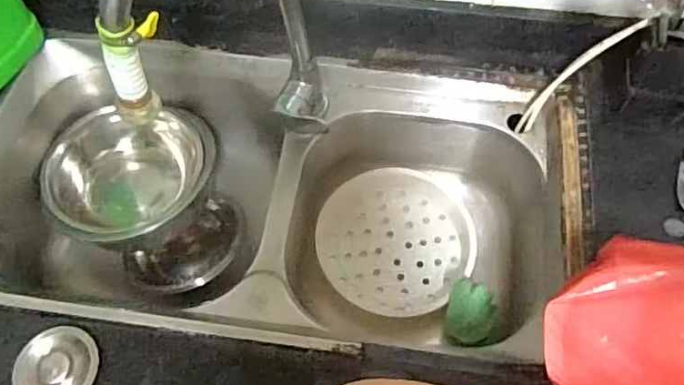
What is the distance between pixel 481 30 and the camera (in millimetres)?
753

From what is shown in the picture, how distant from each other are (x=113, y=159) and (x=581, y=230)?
0.660 meters

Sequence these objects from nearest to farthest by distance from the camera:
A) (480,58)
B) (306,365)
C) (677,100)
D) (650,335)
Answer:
(650,335) → (306,365) → (677,100) → (480,58)

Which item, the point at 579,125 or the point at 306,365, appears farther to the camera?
the point at 579,125

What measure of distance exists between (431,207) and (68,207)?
1.731ft

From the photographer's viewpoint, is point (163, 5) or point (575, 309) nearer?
point (575, 309)

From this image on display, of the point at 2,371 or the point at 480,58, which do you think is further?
the point at 480,58

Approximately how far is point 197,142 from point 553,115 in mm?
508

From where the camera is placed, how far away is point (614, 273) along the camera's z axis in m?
0.528

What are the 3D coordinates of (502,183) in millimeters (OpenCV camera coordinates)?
(219, -12, 784)

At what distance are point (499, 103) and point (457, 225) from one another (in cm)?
19.0

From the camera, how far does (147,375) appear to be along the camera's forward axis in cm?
60.2

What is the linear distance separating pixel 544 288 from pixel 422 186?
269 millimetres

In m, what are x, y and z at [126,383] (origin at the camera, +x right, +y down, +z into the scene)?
(-0.222, 0.198, 0.599)

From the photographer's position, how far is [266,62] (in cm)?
78.4

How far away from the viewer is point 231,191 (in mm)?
942

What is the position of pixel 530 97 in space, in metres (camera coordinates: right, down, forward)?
(0.248, -0.124, 0.756)

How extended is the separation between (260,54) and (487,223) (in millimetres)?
394

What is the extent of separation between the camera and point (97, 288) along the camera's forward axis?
89.8 centimetres

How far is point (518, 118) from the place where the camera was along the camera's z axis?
761 millimetres

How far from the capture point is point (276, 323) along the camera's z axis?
64.5 cm

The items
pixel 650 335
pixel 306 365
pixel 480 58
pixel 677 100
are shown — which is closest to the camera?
pixel 650 335

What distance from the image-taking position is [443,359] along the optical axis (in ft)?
2.006
